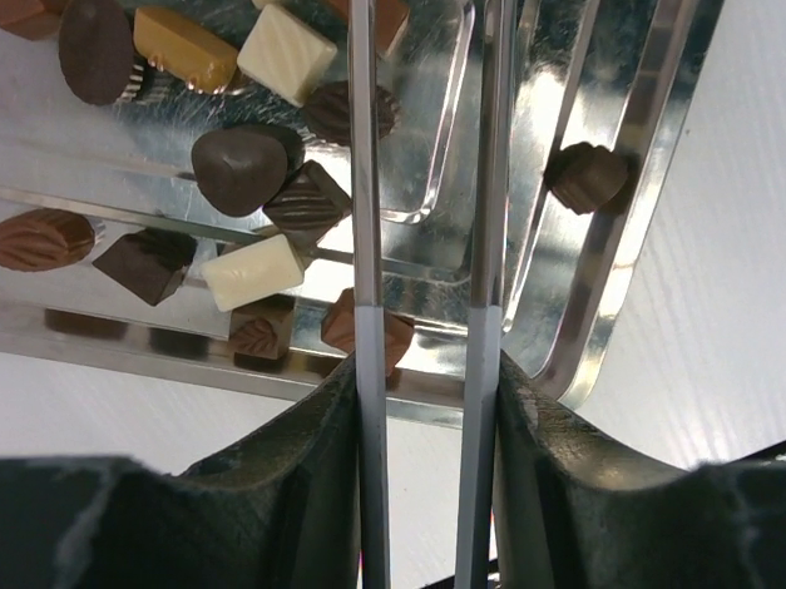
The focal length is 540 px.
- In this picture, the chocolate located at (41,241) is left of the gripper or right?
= left
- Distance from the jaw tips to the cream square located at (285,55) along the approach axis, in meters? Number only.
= 0.099
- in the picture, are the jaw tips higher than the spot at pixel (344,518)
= yes
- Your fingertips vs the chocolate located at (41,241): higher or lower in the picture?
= lower
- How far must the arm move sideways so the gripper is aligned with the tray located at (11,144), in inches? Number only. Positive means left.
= 6.3
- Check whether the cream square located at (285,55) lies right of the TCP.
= no
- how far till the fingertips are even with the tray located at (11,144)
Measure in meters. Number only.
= 0.095
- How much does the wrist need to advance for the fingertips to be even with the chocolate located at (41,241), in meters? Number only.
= 0.064
